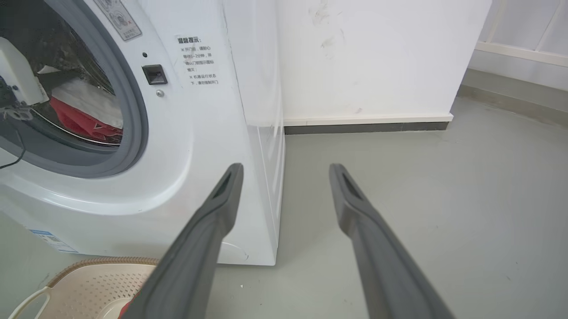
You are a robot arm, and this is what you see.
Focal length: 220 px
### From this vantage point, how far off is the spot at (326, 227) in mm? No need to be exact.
about 619 millimeters

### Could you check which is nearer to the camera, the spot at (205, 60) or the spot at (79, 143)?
the spot at (205, 60)

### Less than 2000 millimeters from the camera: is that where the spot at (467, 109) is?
yep

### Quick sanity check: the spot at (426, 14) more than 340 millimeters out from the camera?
yep

